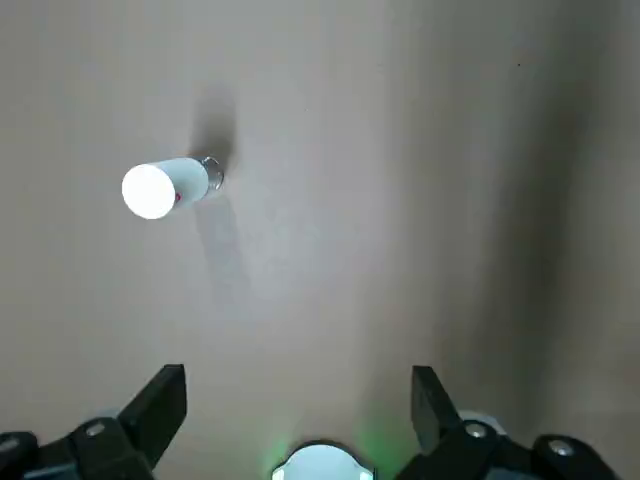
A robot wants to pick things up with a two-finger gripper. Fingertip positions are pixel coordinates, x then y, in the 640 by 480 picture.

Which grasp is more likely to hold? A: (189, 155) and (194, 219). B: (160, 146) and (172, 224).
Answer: B

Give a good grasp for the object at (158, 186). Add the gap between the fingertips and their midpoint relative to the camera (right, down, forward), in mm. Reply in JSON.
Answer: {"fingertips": [[148, 153], [175, 219]], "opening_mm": 78, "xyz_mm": [-182, -66, 441]}

